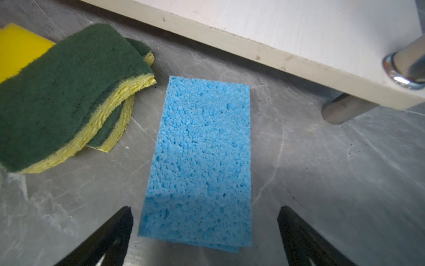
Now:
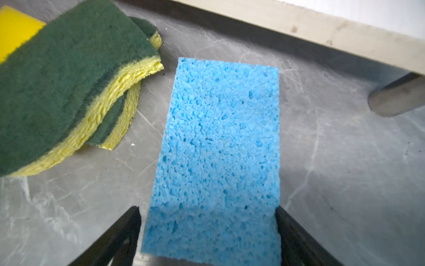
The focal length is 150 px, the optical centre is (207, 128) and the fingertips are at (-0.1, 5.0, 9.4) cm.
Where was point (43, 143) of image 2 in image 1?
[53, 143]
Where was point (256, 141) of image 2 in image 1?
[232, 143]
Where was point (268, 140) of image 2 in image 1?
[241, 142]
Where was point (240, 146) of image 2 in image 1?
[220, 147]
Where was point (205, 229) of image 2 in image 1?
[191, 214]
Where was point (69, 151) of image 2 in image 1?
[72, 152]
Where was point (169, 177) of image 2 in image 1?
[162, 173]
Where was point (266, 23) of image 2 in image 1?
[238, 52]
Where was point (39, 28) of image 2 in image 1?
[49, 47]
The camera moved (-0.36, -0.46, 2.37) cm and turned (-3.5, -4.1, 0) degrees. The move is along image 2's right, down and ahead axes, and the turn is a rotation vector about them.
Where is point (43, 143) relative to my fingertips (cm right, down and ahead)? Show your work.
Match in image 1: (53, 143)
Lens distortion: small
With the camera's turn undone = (53, 143) rotated by (3.5, 4.1, 0) degrees = (74, 133)
Disparity in x = 74 - 43 = 31 px
Pixels from centre = 74 - 207 = -133 px
Depth = (focal length * move right - pixels from centre * move ahead) / disparity = (150 * (-0.36) - (-133) * 2.37) / 31 = (-54 - (-315.21)) / 31 = 261.21 / 31 = 8.4 cm
Right of the camera = (x - centre x) * depth / focal length = (43 - 207) * 8.4 / 150 = -9.2 cm
Down from the camera = (y - centre y) * depth / focal length = (143 - 128) * 8.4 / 150 = 0.8 cm
Offset = (right, down, depth) - fingertips = (-9.2, 0.8, 8.4) - (-0.1, 5.0, 9.4) = (-9.1, -4.2, -1.0) cm
Between the fingers? no
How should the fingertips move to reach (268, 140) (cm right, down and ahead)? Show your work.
Match in image 1: (241, 142)
Lens distortion: small
With the camera's turn undone = (241, 142) rotated by (3.5, 4.1, 0) degrees = (252, 133)
Disparity in x = 252 - 268 = -16 px
Pixels from centre = 252 - 207 = 45 px
Depth = (focal length * move right - pixels from centre * move ahead) / disparity = (150 * (-0.36) - 45 * 2.37) / (-16) = (-54 - 106.65) / (-16) = -160.65 / (-16) = 10.0 cm
Right of the camera = (x - centre x) * depth / focal length = (268 - 207) * 10.0 / 150 = 4.1 cm
Down from the camera = (y - centre y) * depth / focal length = (140 - 128) * 10.0 / 150 = 0.8 cm
Offset = (right, down, depth) - fingertips = (4.1, 0.8, 10.0) - (-0.1, 5.0, 9.4) = (4.2, -4.2, 0.6) cm
Between the fingers? no
